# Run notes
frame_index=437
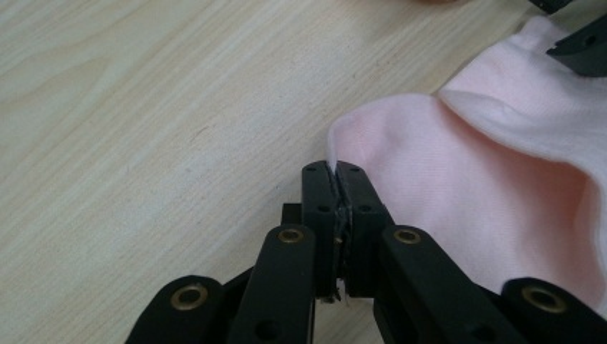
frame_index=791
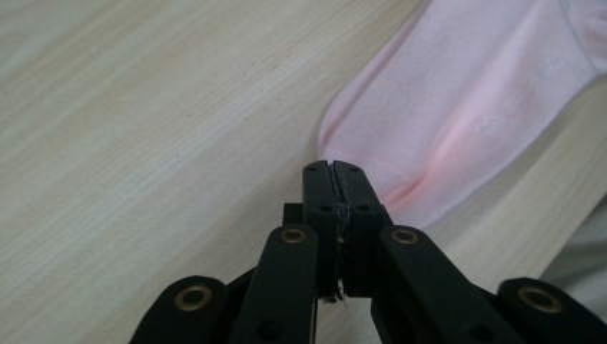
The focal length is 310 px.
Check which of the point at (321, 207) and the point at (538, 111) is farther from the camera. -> The point at (538, 111), by depth.
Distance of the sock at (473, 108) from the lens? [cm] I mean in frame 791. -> Maybe 13 cm.
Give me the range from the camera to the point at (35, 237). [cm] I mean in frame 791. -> Somewhere near 12 cm.
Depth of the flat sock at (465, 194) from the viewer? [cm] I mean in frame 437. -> 10 cm or so.
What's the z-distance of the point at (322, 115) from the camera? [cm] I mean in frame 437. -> Its depth is about 13 cm.
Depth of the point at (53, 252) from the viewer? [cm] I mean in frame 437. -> 12 cm, roughly.
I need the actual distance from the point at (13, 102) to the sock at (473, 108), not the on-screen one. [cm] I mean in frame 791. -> About 20 cm.
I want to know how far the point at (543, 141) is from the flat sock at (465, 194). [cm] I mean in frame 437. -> 3 cm
